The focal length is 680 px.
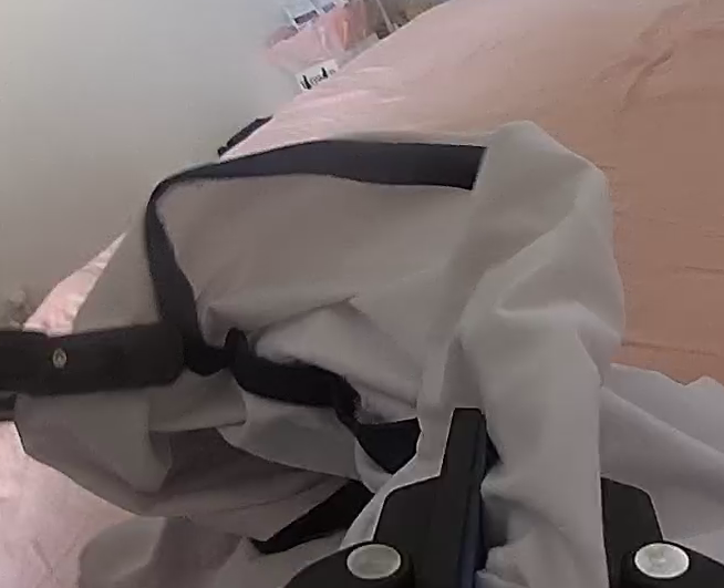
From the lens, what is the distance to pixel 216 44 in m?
2.180

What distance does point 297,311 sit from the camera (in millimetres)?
179

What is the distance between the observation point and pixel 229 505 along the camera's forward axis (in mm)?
204

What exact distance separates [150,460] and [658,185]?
0.309 metres

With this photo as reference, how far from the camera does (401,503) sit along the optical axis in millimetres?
94

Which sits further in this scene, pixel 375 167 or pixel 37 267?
pixel 37 267

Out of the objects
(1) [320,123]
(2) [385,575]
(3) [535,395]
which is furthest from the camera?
(1) [320,123]

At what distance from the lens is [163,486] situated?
0.661ft

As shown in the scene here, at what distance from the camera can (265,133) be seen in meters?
0.974

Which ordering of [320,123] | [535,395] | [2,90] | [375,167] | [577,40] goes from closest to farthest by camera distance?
[535,395] → [375,167] → [577,40] → [320,123] → [2,90]

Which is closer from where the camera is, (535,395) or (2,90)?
(535,395)

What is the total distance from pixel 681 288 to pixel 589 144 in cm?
19.8

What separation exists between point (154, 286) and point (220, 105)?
7.069 ft

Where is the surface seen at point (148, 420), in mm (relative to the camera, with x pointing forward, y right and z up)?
(189, -63, -36)

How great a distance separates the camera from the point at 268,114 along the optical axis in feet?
7.633

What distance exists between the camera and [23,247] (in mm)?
1818

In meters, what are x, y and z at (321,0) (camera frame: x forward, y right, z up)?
(2.313, -0.183, 1.049)

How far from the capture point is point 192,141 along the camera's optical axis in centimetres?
215.5

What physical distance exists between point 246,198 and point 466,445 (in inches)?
4.22

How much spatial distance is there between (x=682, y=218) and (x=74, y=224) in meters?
1.914

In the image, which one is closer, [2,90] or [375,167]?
[375,167]

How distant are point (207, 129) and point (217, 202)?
2.123m

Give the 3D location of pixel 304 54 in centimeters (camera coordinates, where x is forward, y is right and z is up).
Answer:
(224.3, -22.0, 80.9)
